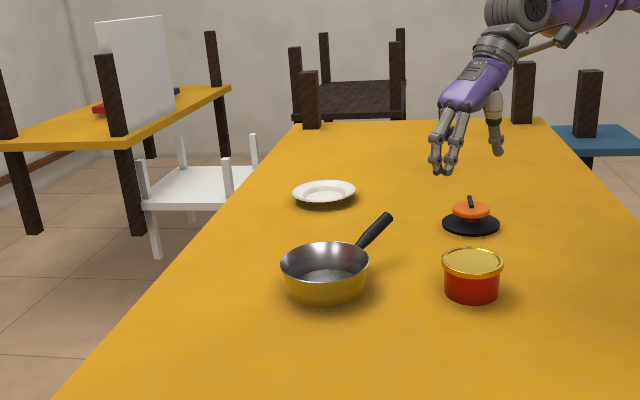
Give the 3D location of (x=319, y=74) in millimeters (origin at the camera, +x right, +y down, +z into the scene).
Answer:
(-4, -968, 4193)

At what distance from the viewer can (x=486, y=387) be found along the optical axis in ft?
2.14

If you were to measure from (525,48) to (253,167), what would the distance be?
185.0 centimetres

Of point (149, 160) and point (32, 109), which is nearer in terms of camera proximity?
point (32, 109)

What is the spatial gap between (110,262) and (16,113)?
170.2 centimetres

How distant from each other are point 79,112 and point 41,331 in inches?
40.58

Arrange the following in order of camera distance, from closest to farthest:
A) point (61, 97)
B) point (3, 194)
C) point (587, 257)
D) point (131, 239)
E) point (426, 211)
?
point (587, 257)
point (426, 211)
point (131, 239)
point (3, 194)
point (61, 97)

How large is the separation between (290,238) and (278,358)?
382 millimetres

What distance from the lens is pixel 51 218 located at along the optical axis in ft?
11.43

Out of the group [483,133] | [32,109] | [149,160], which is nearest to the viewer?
[483,133]

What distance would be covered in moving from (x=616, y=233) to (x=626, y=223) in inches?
2.24

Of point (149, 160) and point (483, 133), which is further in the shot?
point (149, 160)

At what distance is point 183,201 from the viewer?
85.47 inches

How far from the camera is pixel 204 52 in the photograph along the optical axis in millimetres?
4280

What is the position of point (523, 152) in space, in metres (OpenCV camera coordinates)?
(0.569, -0.133, 1.521)

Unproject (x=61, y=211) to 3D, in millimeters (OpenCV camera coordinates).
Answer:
(-1708, 76, 3593)

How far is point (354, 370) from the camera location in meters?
0.70

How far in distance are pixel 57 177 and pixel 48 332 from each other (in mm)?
2309

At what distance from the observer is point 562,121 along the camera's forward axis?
4.02 m

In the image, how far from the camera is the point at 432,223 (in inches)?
43.71

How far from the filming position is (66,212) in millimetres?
3569

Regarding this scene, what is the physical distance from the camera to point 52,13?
13.724ft
